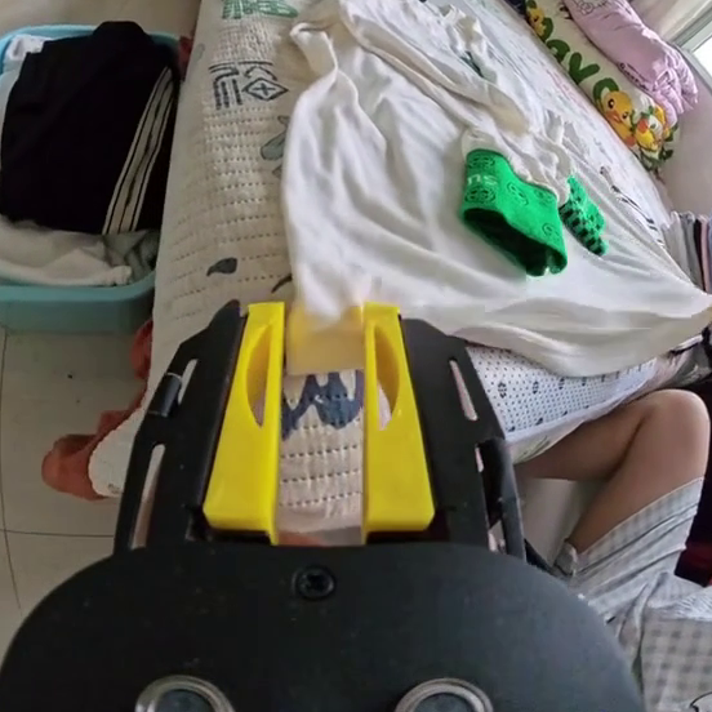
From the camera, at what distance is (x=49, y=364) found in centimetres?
57.4

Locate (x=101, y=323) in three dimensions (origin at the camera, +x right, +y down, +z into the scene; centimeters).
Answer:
(-42.4, -4.1, 50.9)

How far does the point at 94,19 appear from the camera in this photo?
718mm

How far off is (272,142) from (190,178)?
0.252ft

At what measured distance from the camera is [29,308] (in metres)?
0.366

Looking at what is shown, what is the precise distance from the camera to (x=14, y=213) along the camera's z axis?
344 mm

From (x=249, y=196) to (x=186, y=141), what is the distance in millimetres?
112

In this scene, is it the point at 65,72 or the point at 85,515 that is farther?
the point at 85,515

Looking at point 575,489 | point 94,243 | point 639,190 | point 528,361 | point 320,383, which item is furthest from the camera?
point 575,489

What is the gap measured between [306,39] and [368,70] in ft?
0.269

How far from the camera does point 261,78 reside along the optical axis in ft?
0.927

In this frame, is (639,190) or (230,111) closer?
(230,111)

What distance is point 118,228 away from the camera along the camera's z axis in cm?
44.0

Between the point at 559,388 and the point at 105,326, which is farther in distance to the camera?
the point at 105,326

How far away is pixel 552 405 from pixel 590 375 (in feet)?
0.258

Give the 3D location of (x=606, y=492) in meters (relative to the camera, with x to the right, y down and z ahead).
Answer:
(0.523, 0.301, 0.639)

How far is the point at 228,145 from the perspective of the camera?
25.4 cm

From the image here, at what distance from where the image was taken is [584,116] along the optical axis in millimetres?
920

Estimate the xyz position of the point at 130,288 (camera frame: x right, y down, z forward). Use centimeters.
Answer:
(-28.6, -7.9, 39.9)

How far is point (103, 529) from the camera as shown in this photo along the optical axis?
0.565 m

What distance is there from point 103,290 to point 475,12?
1358 mm

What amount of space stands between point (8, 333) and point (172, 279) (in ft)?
2.148

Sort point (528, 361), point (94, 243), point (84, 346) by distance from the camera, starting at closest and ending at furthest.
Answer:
point (528, 361) < point (94, 243) < point (84, 346)
